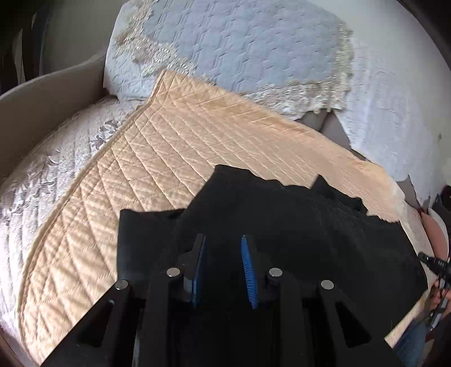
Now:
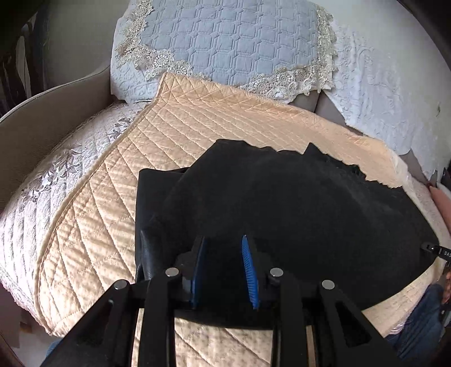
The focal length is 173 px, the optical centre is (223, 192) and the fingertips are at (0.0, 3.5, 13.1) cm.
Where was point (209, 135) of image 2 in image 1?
[207, 155]
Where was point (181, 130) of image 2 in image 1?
[174, 145]
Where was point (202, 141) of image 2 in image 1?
[199, 164]
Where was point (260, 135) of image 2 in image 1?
[264, 158]
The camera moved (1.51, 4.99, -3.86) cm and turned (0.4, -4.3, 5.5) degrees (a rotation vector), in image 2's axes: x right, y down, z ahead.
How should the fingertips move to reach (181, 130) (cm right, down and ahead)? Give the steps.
Same point in image 1: (174, 145)
Lens distortion: too large to triangulate
Estimated depth ≈ 29.6 cm
Right of the camera ≈ -7.7 cm
Down from the camera ≈ -11.4 cm
Offset = (right, down, depth) − fingertips = (-7.7, -11.4, 29.6) − (0.0, 3.5, 13.1) = (-7.7, -14.9, 16.5) cm
Would the fingertips close on that exact spot? no
